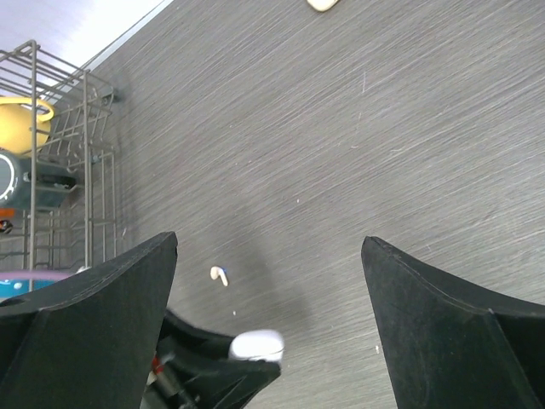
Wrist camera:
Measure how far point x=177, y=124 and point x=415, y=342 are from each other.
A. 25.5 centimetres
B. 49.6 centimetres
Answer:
B
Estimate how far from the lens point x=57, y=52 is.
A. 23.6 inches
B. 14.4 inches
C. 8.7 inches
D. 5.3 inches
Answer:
A
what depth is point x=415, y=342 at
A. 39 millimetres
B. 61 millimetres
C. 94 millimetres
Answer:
C
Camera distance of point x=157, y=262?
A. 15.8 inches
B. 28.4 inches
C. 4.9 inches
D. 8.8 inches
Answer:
C
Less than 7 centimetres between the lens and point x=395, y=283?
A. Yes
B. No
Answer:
B
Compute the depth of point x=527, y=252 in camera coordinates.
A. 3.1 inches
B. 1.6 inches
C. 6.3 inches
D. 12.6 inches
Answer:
D
